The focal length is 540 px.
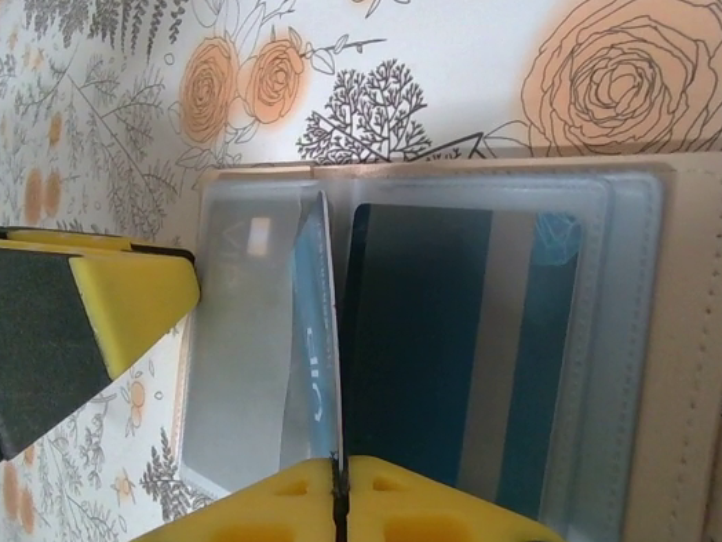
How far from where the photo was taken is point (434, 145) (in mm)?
126

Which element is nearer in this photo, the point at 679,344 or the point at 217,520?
the point at 217,520

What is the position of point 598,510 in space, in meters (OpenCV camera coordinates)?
(0.042, 0.042, 0.095)

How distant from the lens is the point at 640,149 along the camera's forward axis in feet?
0.32

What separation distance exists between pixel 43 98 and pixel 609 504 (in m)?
0.38

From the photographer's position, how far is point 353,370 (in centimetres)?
12.8

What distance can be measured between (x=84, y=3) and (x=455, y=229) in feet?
0.93

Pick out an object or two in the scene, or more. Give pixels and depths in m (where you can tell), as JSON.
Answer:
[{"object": "blue credit card", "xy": [318, 320]}, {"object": "dark card", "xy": [440, 348], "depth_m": 0.113}]

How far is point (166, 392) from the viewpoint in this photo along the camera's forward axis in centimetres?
21.0

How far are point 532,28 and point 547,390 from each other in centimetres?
7.2

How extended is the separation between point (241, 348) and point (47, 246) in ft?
0.22

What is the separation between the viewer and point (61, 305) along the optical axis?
13.7 cm

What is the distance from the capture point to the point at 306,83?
6.22 inches

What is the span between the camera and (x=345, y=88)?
0.482ft

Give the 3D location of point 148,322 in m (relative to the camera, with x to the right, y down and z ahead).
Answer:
(-0.062, 0.015, 0.153)

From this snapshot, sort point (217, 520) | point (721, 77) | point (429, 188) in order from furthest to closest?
point (429, 188) > point (721, 77) > point (217, 520)

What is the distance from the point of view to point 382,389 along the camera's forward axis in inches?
4.80
